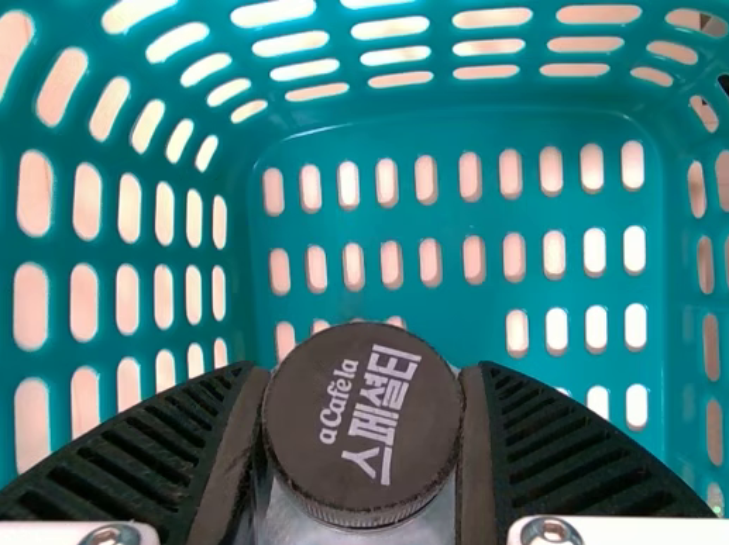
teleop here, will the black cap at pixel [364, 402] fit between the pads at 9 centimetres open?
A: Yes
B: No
A
